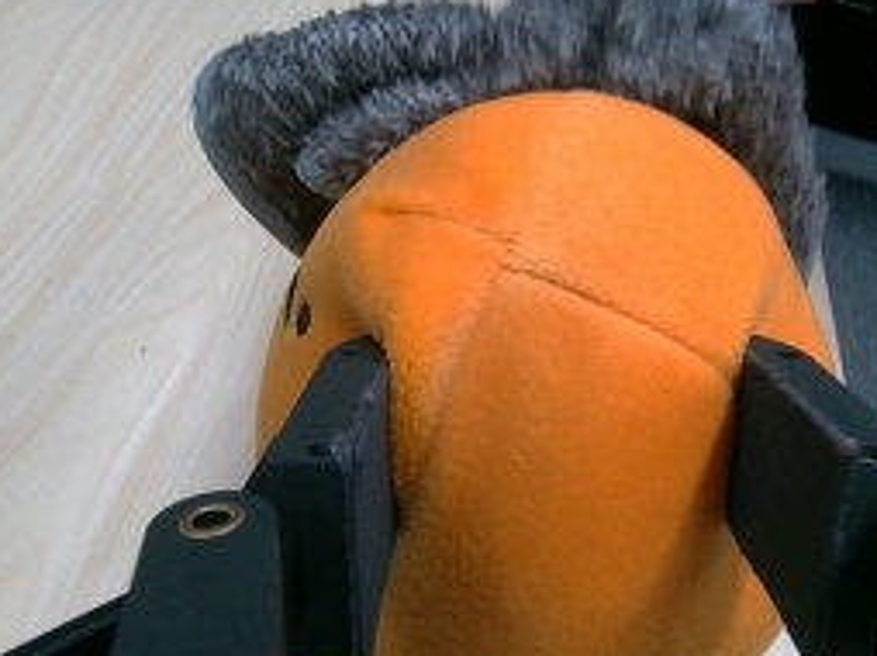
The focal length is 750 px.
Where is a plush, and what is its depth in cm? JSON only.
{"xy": [557, 426], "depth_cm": 8.9}
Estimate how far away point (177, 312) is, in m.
0.261
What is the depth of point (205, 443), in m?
0.228
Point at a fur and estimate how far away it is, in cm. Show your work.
Pixel: (523, 63)
Edge pixels: (202, 75), (802, 103)
Span in the image = √((802 − 202)² + (103 − 75)²) = 601 px
True span ≈ 11.1 cm
Depth = focal length × true span / span in the image = 750 × 11.1 / 601 = 13.9 cm
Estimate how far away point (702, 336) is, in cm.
9.2
